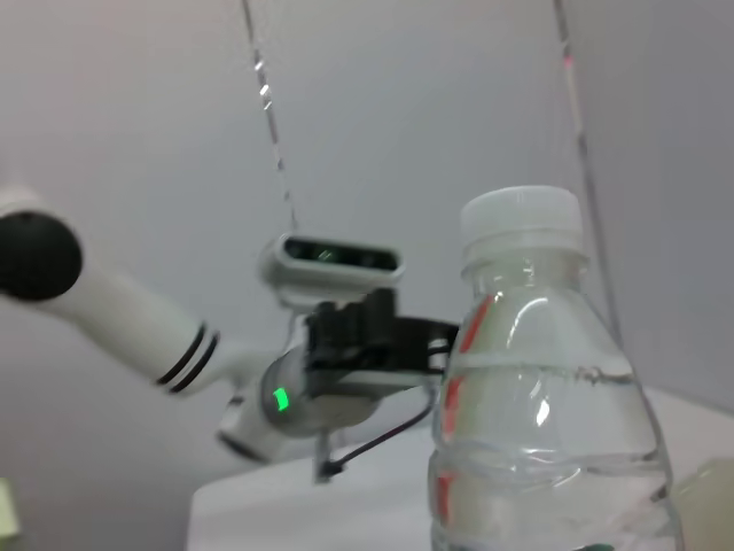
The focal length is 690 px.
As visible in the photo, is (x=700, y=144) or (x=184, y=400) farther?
(x=184, y=400)

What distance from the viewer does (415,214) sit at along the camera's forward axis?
35.62 inches

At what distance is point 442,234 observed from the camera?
91.3 centimetres

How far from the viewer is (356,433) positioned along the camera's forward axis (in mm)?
907

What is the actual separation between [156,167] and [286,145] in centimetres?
15.7

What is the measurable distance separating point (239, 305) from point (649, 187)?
1.672 ft

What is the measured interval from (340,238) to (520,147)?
271mm

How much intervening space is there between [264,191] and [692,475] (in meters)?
0.57

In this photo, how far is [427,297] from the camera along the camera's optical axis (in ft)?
3.00

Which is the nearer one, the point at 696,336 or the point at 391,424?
the point at 696,336

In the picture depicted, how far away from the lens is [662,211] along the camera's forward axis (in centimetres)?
80.0

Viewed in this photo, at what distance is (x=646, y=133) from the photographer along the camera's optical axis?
0.80 meters

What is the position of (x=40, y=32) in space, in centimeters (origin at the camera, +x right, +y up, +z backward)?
(-37.6, 27.6, -79.0)

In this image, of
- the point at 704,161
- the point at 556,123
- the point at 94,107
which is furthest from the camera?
the point at 556,123

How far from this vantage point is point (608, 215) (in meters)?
0.91

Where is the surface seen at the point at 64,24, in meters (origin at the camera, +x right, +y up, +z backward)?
(-0.352, 0.287, -0.796)

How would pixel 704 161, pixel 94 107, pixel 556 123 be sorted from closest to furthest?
pixel 704 161, pixel 94 107, pixel 556 123

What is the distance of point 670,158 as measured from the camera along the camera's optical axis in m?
0.77

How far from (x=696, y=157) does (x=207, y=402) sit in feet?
2.04

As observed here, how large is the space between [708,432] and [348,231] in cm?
47.0

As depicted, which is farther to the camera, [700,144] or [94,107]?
[94,107]

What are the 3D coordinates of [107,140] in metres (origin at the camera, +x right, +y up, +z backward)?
(-0.312, 0.160, -0.817)

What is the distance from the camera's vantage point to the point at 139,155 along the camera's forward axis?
0.83 metres
